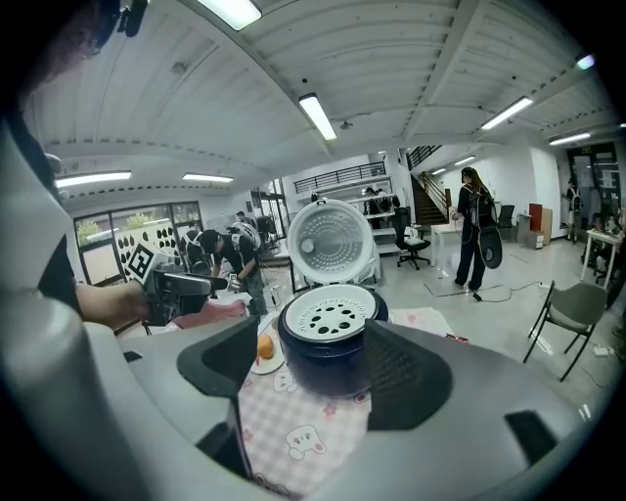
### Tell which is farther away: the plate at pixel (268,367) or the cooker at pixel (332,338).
The plate

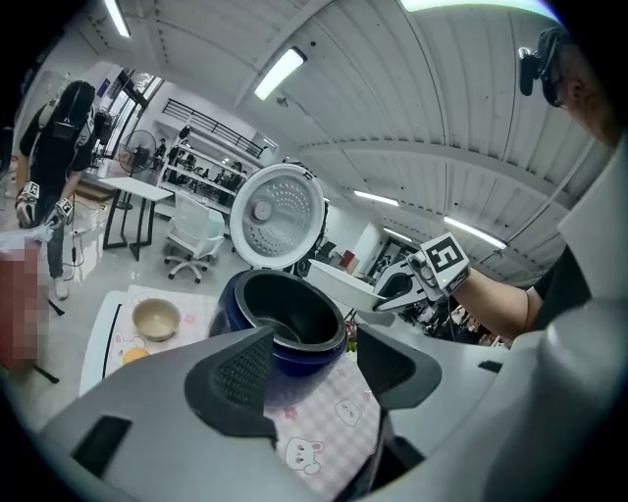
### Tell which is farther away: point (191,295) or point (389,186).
Point (389,186)

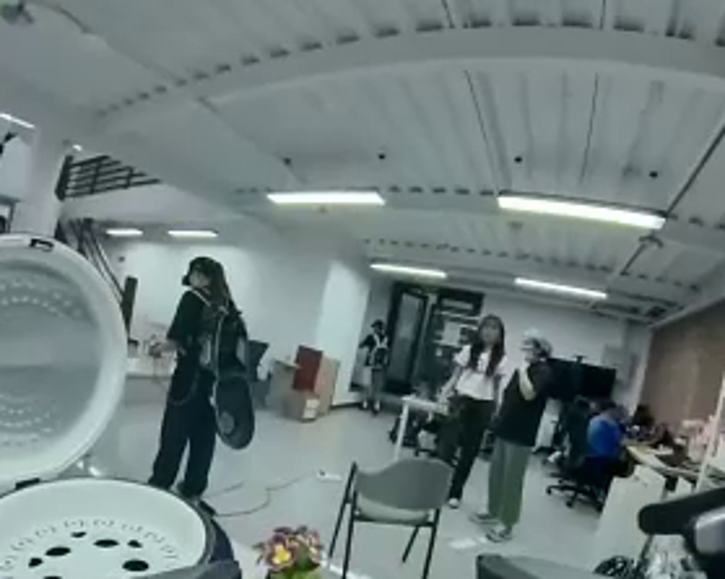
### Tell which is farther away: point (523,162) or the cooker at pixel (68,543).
Point (523,162)

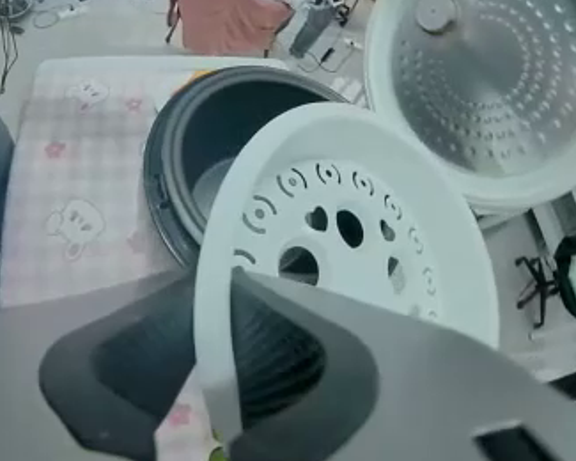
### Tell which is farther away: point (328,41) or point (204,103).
Point (328,41)

